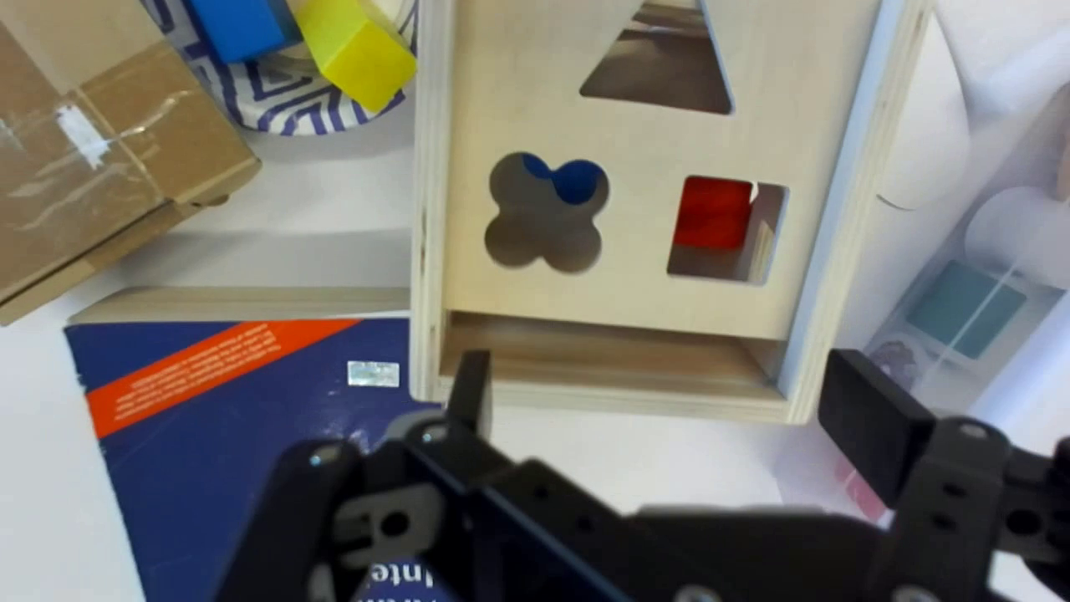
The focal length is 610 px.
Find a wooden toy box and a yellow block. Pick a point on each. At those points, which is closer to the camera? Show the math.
Wooden toy box: pixel (629, 320), depth ≈ 21.0 cm
Yellow block: pixel (365, 61), depth ≈ 24.6 cm
Comparison: 21.0 < 24.6
Closer: wooden toy box
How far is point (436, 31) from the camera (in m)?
0.165
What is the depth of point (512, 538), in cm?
8.9
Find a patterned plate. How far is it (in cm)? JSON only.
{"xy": [280, 101], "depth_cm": 28.2}
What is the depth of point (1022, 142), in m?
0.320
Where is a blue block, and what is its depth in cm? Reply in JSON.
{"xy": [251, 26], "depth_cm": 26.2}
